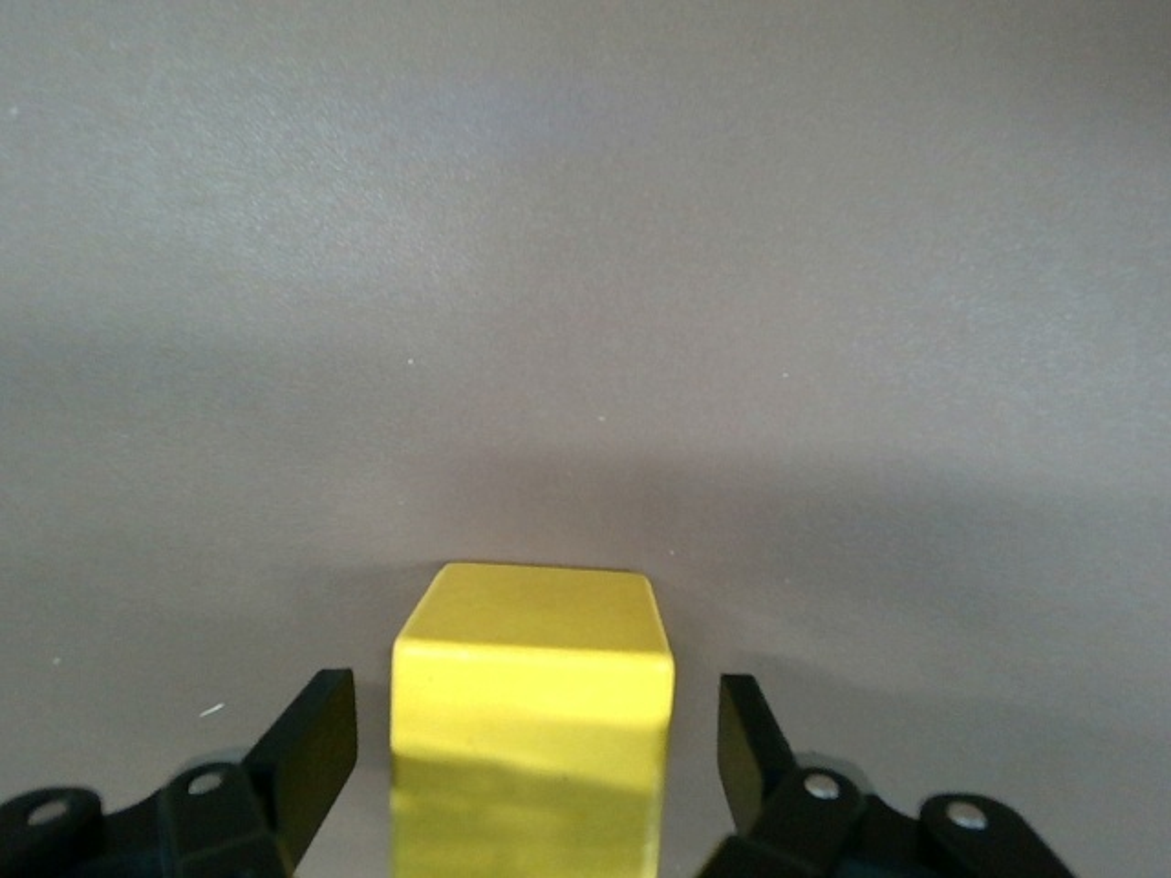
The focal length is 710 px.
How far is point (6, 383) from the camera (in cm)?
16.2
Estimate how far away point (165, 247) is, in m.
0.16
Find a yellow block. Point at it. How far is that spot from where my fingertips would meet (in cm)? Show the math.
Where the fingertips would meet: pixel (543, 699), depth ≈ 16.4 cm
Yellow block: pixel (535, 672), depth ≈ 12.5 cm
Forward = object depth - fingertip depth = 12.5 - 16.4 = -3.9 cm
Right of the fingertips ≈ 0.1 cm
Down from the fingertips ≈ -1.9 cm
Distance = sqrt(forward^2 + right^2 + down^2) = sqrt((-3.9)^2 + 0.1^2 + (-1.9)^2) = 4.3 cm
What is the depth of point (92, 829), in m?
0.10
